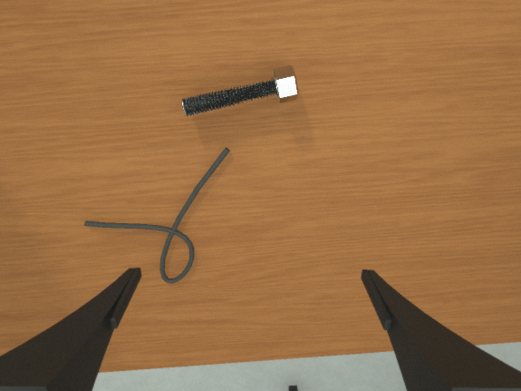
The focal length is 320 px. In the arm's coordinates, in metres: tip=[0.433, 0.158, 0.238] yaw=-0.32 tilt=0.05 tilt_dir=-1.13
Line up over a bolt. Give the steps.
Bolt: pixel (228, 97)
Spot straight below the gripper: (246, 139)
Offset right in the image ≈ -0.015 m
Offset up in the image ≈ 0.042 m
Image right, in the arm's axes = (cos(yaw), sin(yaw)) = (cos(-0.32), sin(-0.32)) = (0.949, -0.315)
Image up, in the arm's axes = (-sin(yaw), cos(yaw)) = (0.315, 0.949)
Move = offset right × image right + offset up × image up = -0.015 × (0.949, -0.315) + 0.042 × (0.315, 0.949) = (-0.001, 0.045) m
Goal = tip + move = (0.433, 0.158) + (-0.001, 0.045) = (0.432, 0.203) m
Length of the move = √((-0.001)² + 0.045²) = 0.045 m
Lined up before the move (within 0.02 m)? 0.045 ≥ 0.02, so no
